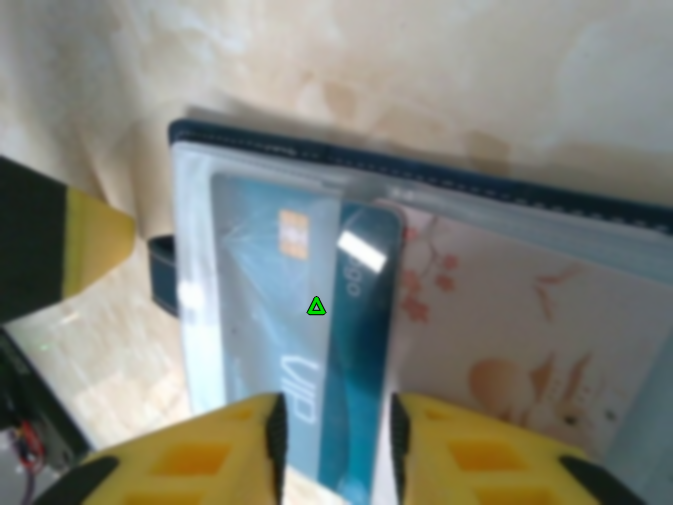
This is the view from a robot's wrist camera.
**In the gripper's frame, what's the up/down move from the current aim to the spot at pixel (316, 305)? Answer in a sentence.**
In the eye-in-hand camera, the up/down gap between the gripper's aim and the spot at pixel (316, 305) is 2.1 cm up.

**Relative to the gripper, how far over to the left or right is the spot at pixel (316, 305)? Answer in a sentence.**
Lining my fingers up with the spot at pixel (316, 305) takes a sideways move of 0.5 cm to the left.

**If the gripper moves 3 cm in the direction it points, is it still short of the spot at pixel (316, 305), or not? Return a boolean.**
False

